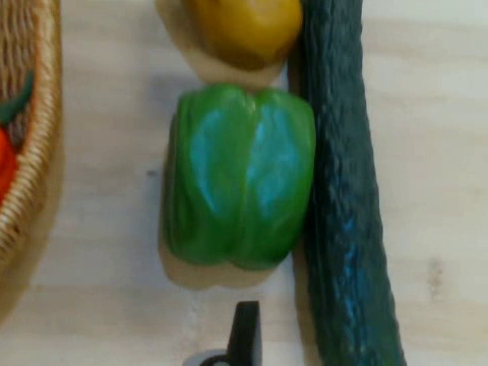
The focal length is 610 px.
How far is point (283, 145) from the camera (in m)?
0.267
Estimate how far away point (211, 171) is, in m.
0.257
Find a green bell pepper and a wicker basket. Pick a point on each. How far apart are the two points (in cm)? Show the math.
Green bell pepper: at (242, 147), depth: about 26.1 cm
Wicker basket: at (7, 7), depth: about 33.5 cm
Gap in the image plane: about 15.5 cm
Depth gap = 33.5 - 26.1 = 7.4 cm
Total distance = sqrt(gap in the image plane^2 + depth gap^2) = sqrt(15.5^2 + 7.4^2) = 17.2 cm
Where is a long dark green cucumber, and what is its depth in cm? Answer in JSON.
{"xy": [351, 293], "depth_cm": 26.9}
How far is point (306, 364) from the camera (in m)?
0.299
